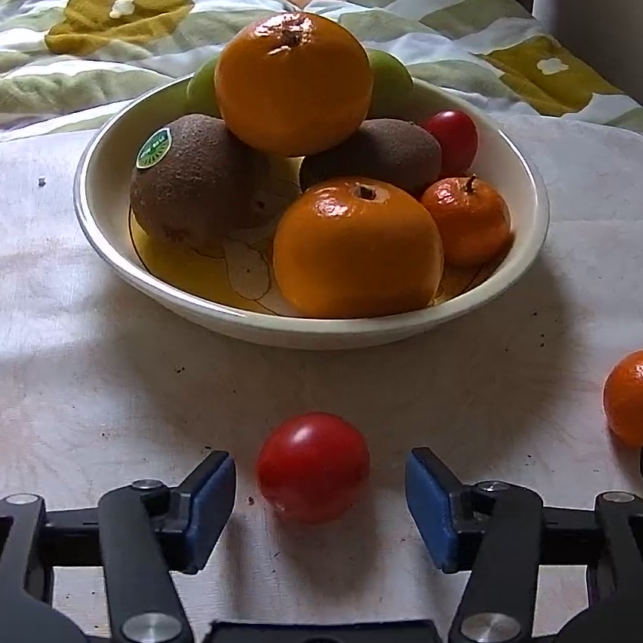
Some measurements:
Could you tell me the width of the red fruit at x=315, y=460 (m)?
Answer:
0.029 meters
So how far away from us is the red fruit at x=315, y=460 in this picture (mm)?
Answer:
143 millimeters
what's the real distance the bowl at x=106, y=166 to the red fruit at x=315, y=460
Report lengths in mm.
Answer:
167 millimeters
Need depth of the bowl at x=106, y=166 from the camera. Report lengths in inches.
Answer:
9.2 inches
